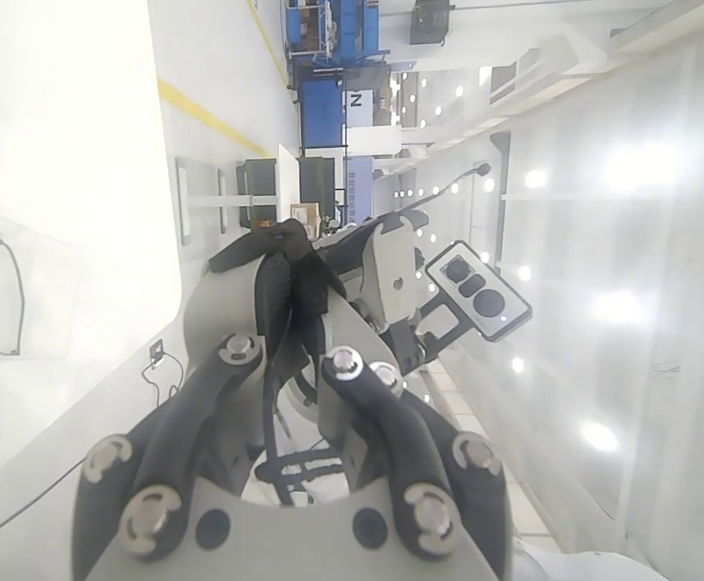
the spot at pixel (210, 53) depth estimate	240.5cm
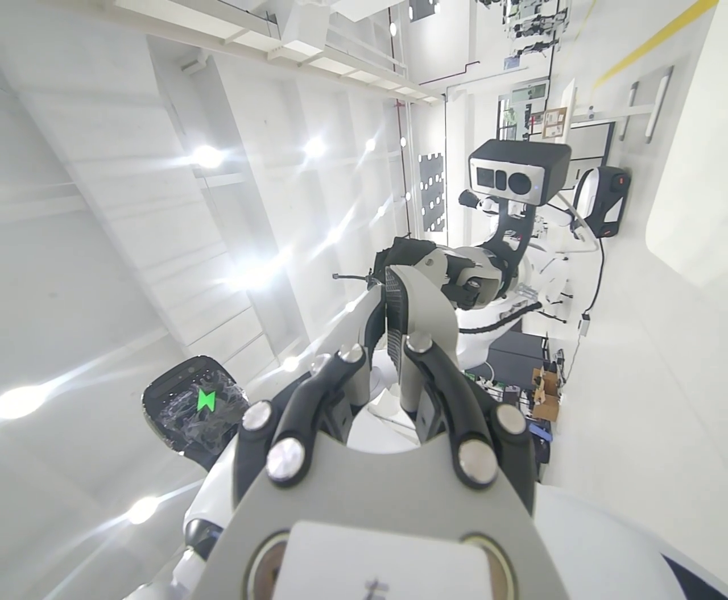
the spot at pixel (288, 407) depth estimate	7.0cm
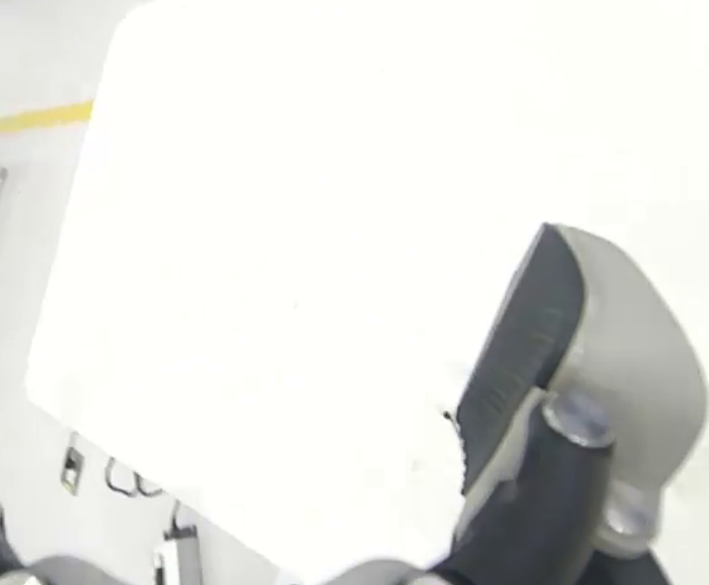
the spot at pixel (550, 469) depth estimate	8.2cm
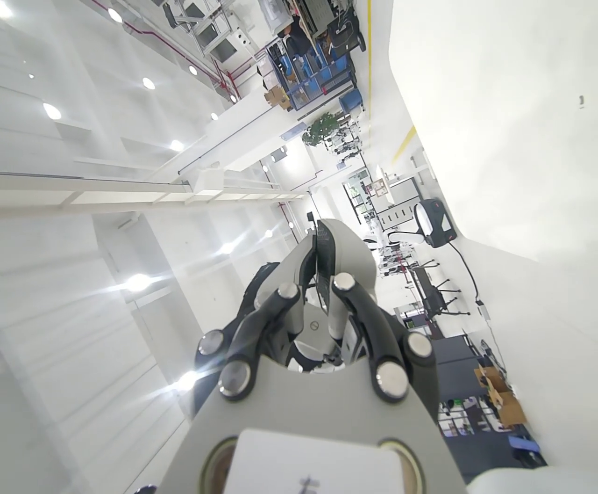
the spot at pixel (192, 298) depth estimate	452.6cm
